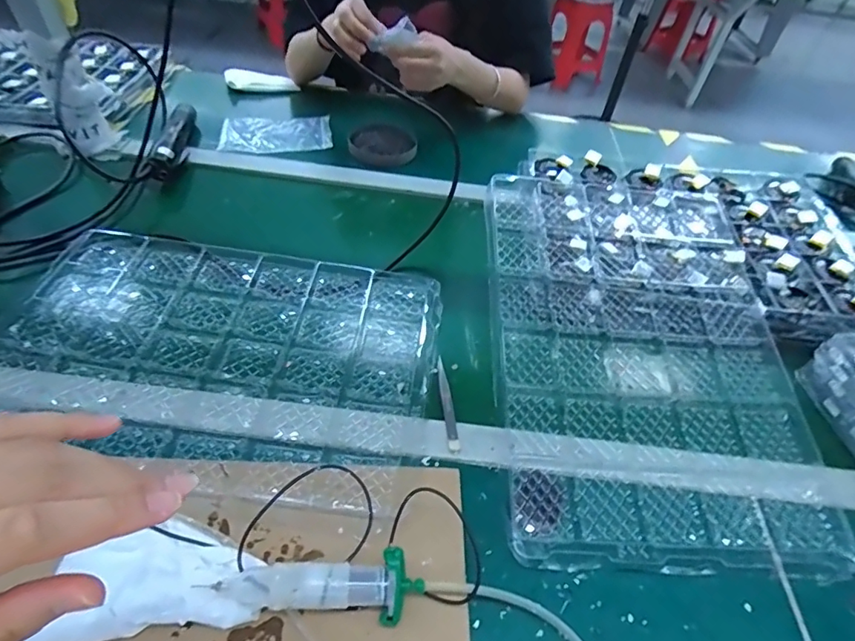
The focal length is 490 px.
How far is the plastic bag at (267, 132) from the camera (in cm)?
81.5
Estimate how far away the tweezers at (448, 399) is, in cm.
50.7
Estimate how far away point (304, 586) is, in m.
0.342
